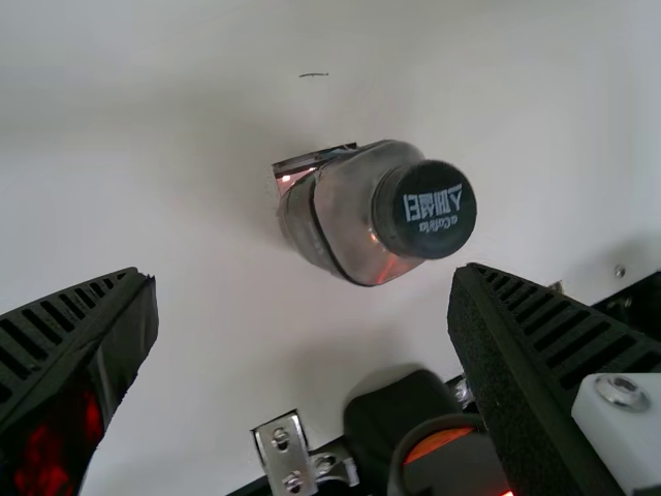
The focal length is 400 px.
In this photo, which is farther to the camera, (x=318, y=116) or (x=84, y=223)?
(x=318, y=116)

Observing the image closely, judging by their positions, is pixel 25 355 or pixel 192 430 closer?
pixel 25 355

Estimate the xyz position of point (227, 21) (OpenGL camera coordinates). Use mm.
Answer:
(-73, 156, -284)

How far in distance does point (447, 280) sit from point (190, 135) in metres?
0.24

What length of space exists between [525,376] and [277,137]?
258mm

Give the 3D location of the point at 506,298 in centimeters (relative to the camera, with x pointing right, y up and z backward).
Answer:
(4.3, -1.4, -9.9)

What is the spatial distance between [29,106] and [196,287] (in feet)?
0.51

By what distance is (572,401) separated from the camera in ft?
0.22

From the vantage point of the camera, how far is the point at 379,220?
0.17 m

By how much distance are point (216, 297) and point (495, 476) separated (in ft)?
0.70

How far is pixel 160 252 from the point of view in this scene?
0.28 metres

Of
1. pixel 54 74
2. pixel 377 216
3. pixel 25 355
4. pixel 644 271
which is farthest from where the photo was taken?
pixel 644 271

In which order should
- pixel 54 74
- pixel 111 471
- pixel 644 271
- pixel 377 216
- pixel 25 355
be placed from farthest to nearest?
1. pixel 644 271
2. pixel 111 471
3. pixel 54 74
4. pixel 377 216
5. pixel 25 355

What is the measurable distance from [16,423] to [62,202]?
0.24 m

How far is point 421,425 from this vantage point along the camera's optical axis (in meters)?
0.28

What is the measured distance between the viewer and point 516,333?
0.280 feet

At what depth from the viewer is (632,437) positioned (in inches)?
2.23

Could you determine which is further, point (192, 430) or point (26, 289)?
point (192, 430)

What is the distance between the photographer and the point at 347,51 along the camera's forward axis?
312 mm

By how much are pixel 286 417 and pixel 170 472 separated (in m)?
0.09

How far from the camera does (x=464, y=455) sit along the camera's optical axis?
258 mm

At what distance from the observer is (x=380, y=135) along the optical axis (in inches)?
12.76

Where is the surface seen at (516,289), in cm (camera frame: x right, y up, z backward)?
(4.7, -1.2, -10.0)
